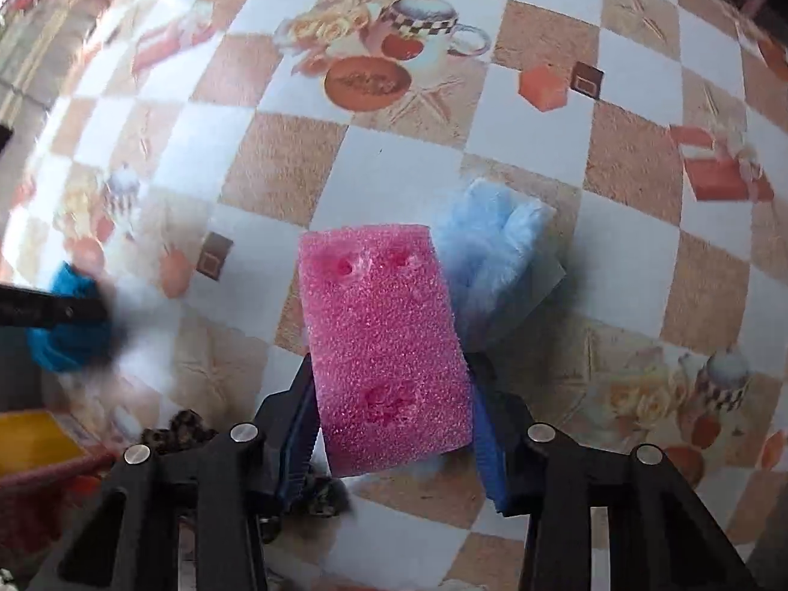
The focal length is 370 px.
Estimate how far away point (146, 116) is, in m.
0.215
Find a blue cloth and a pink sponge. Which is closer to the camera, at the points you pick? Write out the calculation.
Blue cloth: pixel (83, 342), depth ≈ 17.8 cm
Pink sponge: pixel (394, 400), depth ≈ 9.4 cm
Depths: 9.4 < 17.8
Closer to the camera: pink sponge
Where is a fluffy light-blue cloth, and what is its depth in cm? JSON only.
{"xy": [494, 250], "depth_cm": 13.6}
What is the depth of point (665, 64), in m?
0.169
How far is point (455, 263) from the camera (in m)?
0.135
